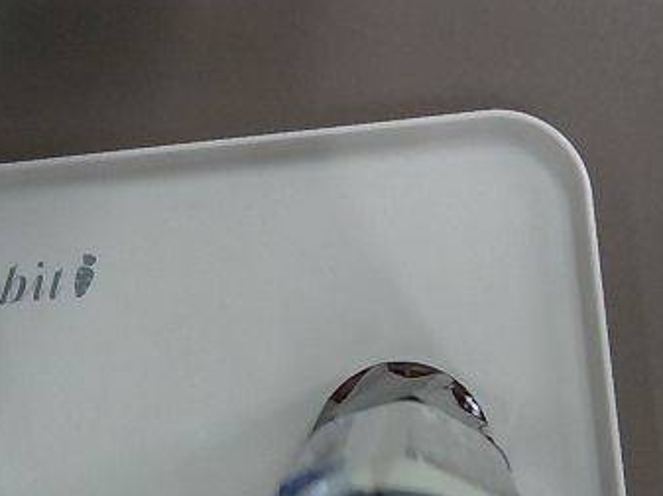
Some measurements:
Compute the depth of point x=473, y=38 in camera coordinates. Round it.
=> 14 inches
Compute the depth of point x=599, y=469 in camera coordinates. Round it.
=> 13 inches
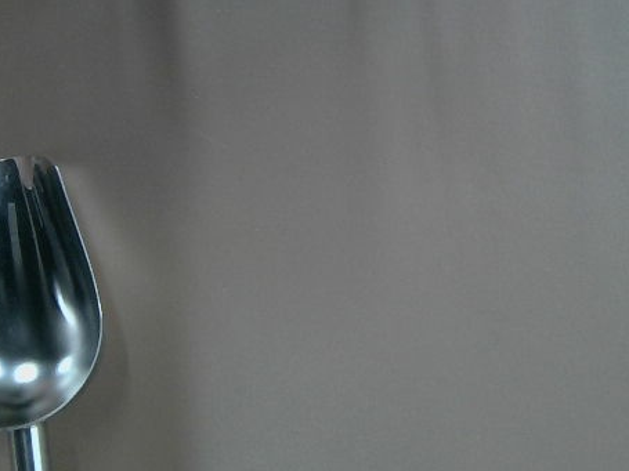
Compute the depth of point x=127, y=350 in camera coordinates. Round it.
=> 15 inches
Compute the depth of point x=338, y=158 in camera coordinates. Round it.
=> 15 inches
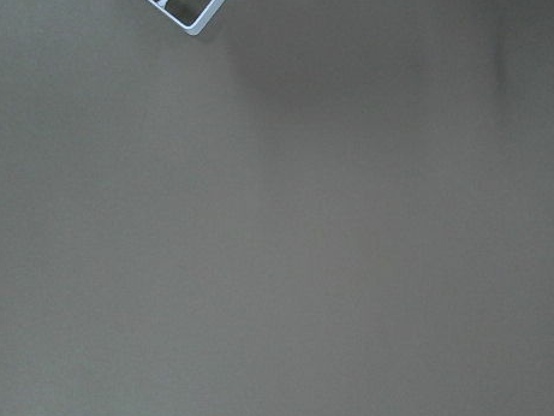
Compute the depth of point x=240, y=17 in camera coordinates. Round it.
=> 14 inches
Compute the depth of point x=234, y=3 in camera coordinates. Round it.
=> 14 inches
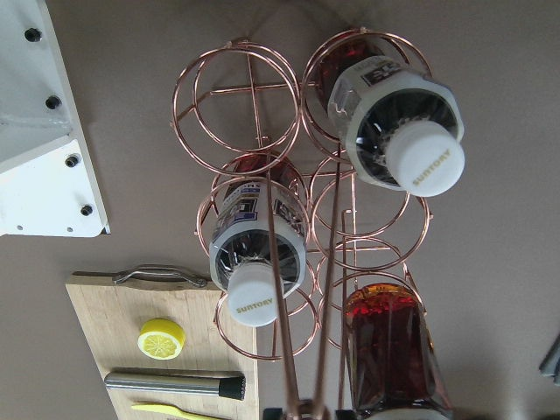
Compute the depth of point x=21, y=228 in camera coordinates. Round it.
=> 19 inches
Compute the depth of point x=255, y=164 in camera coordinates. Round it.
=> 15 inches
